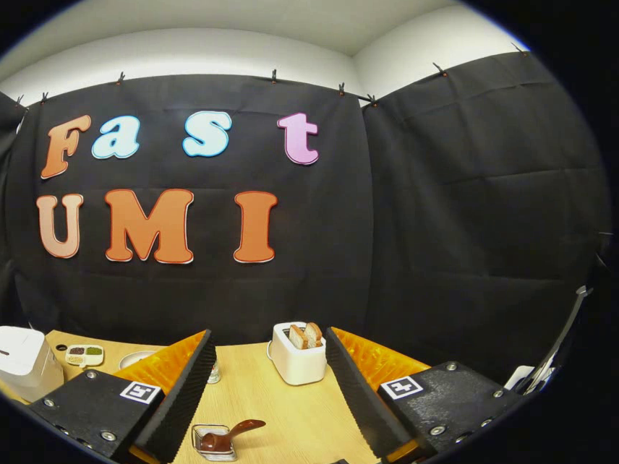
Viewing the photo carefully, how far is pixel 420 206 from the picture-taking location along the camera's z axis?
2.777 feet

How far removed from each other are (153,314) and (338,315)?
2.757ft

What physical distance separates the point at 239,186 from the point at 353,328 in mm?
947

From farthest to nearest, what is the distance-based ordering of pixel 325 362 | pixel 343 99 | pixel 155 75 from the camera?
pixel 343 99, pixel 155 75, pixel 325 362

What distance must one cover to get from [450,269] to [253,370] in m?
0.780

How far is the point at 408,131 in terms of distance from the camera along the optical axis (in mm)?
886

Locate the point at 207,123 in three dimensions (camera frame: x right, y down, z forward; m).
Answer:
(-0.403, -0.518, 0.791)

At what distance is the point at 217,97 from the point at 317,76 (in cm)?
64.7

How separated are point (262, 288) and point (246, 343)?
0.315 metres

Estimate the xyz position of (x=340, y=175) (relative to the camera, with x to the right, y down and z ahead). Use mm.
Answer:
(148, -292, 1027)

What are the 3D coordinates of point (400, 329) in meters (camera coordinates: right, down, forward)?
(0.407, 0.456, 0.845)

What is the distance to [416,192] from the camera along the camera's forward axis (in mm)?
864

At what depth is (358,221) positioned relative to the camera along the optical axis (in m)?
1.068

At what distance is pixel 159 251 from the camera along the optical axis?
0.739 meters

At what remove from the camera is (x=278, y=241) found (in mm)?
935

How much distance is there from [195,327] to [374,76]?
1.876m

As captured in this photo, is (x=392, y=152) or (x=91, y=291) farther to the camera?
(x=392, y=152)

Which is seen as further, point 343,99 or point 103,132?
point 343,99

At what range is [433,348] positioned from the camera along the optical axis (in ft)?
2.257

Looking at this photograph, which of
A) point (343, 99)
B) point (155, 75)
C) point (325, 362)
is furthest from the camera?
point (343, 99)

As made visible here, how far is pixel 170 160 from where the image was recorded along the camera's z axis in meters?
0.740

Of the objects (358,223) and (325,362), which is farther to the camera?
(358,223)

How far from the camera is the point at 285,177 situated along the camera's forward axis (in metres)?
0.939
